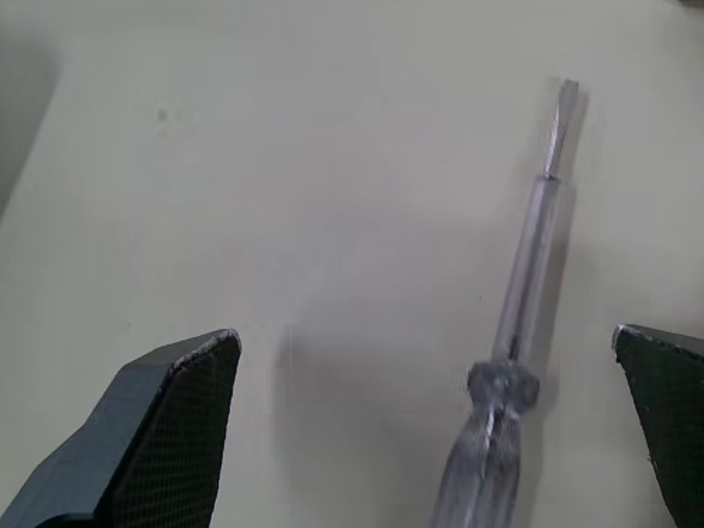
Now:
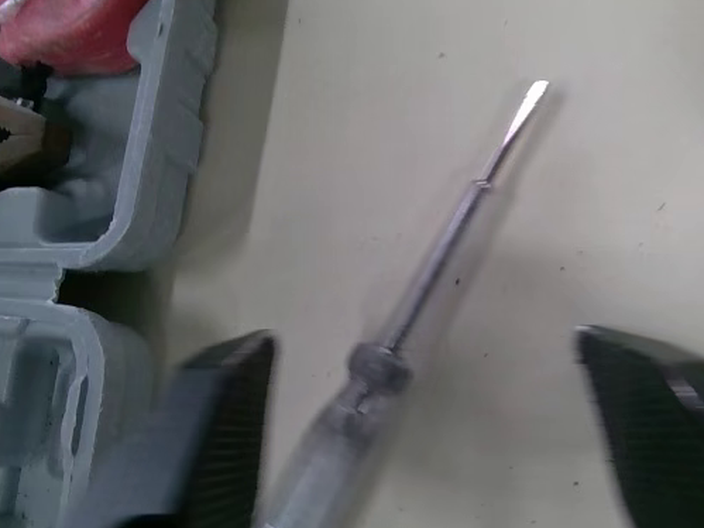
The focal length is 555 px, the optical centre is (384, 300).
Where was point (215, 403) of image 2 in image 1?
on the gripper
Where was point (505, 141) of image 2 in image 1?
moved
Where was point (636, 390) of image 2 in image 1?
on the gripper
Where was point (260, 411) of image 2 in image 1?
on the gripper
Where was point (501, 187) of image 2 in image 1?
moved
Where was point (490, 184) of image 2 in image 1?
moved
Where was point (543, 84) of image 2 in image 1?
moved
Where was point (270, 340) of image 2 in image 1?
on the gripper
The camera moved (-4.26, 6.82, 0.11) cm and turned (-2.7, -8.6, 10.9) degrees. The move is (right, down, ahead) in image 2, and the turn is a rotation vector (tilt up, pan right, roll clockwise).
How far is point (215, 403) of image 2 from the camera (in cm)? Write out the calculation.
In image 1: it moves with the camera, so can't triangulate
Estimated depth ≈ 7.2 cm
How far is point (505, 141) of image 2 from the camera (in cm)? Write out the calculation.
In image 1: it moved, so can't triangulate
Estimated depth ≈ 12.2 cm
